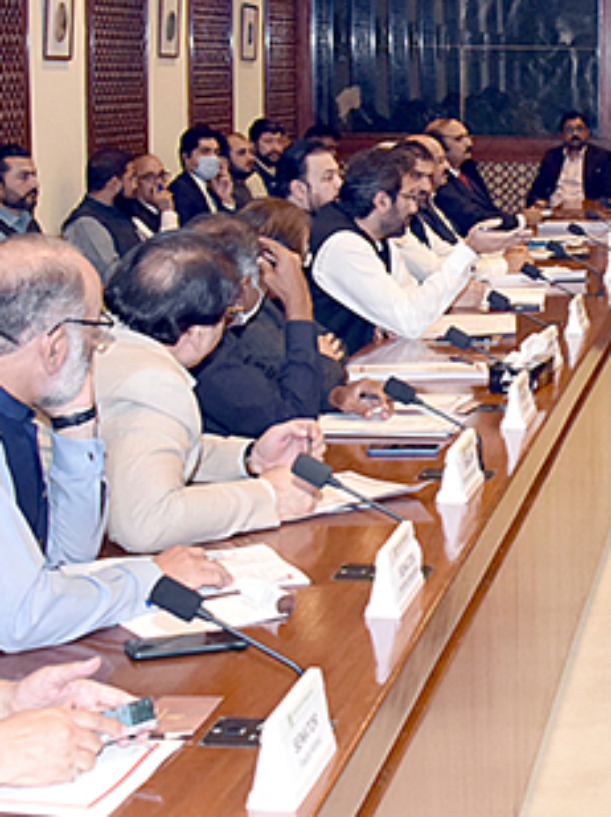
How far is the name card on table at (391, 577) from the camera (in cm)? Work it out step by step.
Edge pixels: (409, 520), (390, 621)
Actual size parallel to the image plane ≈ 12.2 cm
Size in pixels = √((409 - 390)² + (621 - 520)²) = 103 px
Focal length ≈ 1800 px
Distance from the camera = focal length · actual size / size in pixels = 1800 · 12.2 / 103 = 213.2 cm
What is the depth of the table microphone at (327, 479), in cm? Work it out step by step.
Edge pixels: (293, 462), (405, 518)
Actual size parallel to the image plane ≈ 16.4 cm
Size in pixels = √((405 - 293)² + (518 - 462)²) = 125 px
Distance from the camera = focal length · actual size / size in pixels = 1800 · 16.4 / 125 = 236.2 cm
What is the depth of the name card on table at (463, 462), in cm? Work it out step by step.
Edge pixels: (471, 429), (456, 506)
Actual size parallel to the image plane ≈ 11.8 cm
Size in pixels = √((471 - 456)² + (506 - 429)²) = 78 px
Distance from the camera = focal length · actual size / size in pixels = 1800 · 11.8 / 78 = 272.3 cm
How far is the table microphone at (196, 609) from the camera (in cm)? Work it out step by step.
Edge pixels: (150, 591), (304, 668)
Actual size parallel to the image plane ≈ 17.7 cm
Size in pixels = √((304 - 150)² + (668 - 591)²) = 172 px
Distance from the camera = focal length · actual size / size in pixels = 1800 · 17.7 / 172 = 185.2 cm
